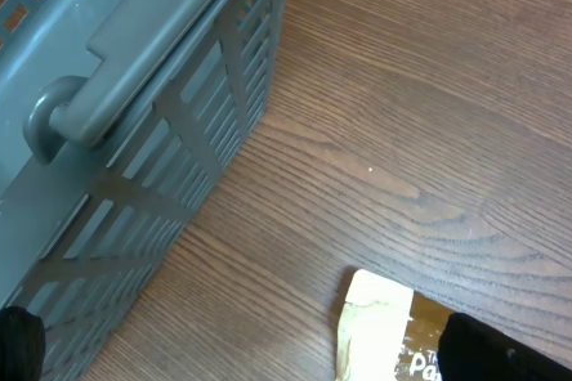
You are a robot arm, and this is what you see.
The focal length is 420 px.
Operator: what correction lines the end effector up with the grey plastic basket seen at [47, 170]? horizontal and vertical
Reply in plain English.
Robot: 2.1 inches left and 0.9 inches up.
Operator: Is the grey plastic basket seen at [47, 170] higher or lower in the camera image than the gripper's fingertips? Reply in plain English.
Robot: The grey plastic basket seen at [47, 170] is higher in the camera image.
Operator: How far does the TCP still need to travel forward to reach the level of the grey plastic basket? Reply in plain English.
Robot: Roughly 1.5 inches.
